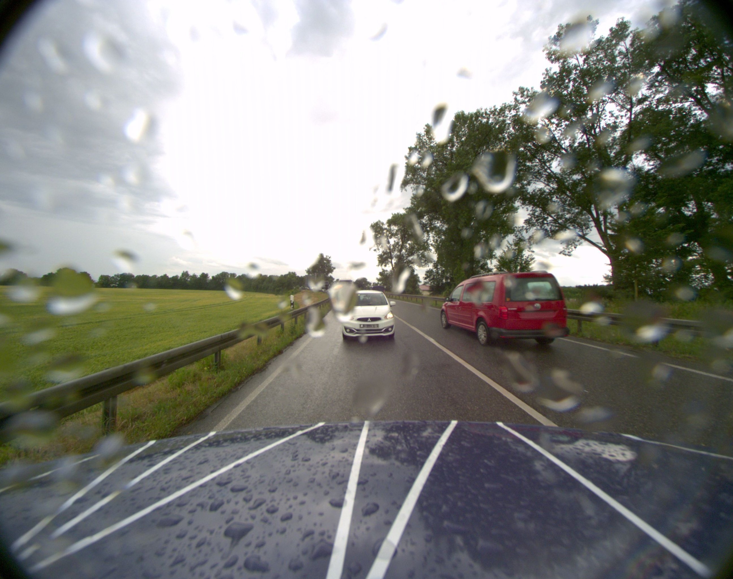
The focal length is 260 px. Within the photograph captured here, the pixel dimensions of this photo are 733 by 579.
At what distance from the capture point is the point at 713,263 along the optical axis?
72.4ft

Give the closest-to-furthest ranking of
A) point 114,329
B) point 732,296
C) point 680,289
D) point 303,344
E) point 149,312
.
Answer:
point 303,344 → point 114,329 → point 732,296 → point 680,289 → point 149,312

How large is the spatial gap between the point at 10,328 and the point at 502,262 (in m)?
36.5

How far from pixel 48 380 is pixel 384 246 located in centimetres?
6500

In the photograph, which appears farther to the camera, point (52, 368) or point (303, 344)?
point (52, 368)

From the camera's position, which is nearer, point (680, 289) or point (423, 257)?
point (680, 289)

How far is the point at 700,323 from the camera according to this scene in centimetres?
952

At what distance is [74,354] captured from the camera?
10729 mm

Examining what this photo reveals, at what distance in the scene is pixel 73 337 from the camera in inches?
543

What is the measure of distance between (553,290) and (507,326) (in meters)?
1.27

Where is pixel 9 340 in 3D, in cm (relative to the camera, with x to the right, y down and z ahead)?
(-1826, 246, 1312)

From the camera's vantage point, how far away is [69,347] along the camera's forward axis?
1167 centimetres

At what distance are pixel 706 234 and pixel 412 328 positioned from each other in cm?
3917

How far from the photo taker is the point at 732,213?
67.0 ft

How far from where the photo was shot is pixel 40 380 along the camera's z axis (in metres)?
7.08

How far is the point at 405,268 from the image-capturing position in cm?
6779

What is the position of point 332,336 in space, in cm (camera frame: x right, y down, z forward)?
(-128, 158, 924)

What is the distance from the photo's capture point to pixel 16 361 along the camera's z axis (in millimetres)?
9402

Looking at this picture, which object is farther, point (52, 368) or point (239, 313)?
point (239, 313)

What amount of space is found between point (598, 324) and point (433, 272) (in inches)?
2725

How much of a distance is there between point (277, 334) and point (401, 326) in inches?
200

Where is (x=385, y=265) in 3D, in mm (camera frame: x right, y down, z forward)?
(4786, -7358, 70803)

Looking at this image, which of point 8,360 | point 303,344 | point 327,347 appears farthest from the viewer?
point 8,360
